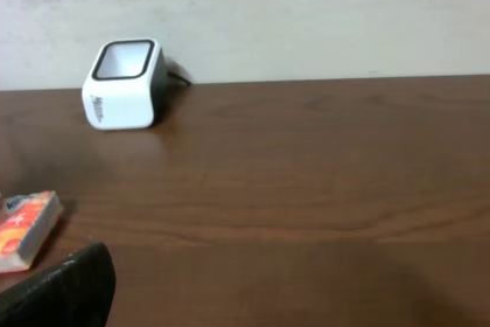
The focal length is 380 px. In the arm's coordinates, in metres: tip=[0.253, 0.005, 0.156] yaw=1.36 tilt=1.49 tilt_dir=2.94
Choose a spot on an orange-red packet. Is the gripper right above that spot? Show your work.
Orange-red packet: at (1, 249)
Where the gripper would land: below the image
Gap right in the image ≈ -0.239 m
Gap up in the image ≈ 0.143 m
Image right, in the arm's axes = (cos(yaw), sin(yaw)) = (cos(1.36), sin(1.36)) = (0.209, 0.978)
Image up, in the arm's axes = (-sin(yaw), cos(yaw)) = (-0.978, 0.209)
Move = gap right * image right + gap up * image up = -0.239 * (0.209, 0.978) + 0.143 * (-0.978, 0.209) = (-0.190, -0.204) m
Goal = tip + move = (0.253, 0.005) + (-0.190, -0.204) = (0.063, -0.199) m
Length of the move = sqrt((-0.190)^2 + (-0.204)^2) = 0.279 m
Lined up (within 0.02 m)? 0.279 >= 0.02, so no
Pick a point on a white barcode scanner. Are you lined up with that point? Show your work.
White barcode scanner: at (125, 84)
Where the gripper would land: below the image
Gap right in the image ≈ -0.227 m
Gap up in the image ≈ 0.377 m
Image right, in the arm's axes = (cos(yaw), sin(yaw)) = (cos(1.36), sin(1.36)) = (0.209, 0.978)
Image up, in the arm's axes = (-sin(yaw), cos(yaw)) = (-0.978, 0.209)
Move = gap right * image right + gap up * image up = -0.227 * (0.209, 0.978) + 0.377 * (-0.978, 0.209) = (-0.416, -0.143) m
Goal = tip + move = (0.253, 0.005) + (-0.416, -0.143) = (-0.163, -0.138) m
Length of the move = sqrt((-0.416)^2 + (-0.143)^2) = 0.440 m
Lined up (within 0.02 m)? 0.440 >= 0.02, so no
